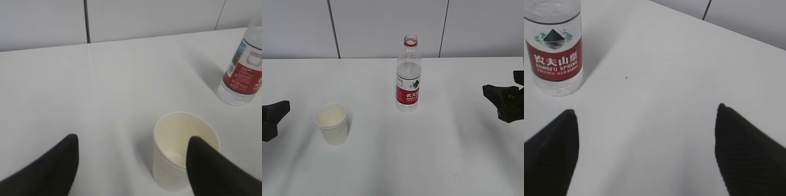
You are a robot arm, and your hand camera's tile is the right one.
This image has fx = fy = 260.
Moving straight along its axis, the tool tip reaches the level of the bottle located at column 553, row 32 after 15.7 cm.
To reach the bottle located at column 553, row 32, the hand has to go left.
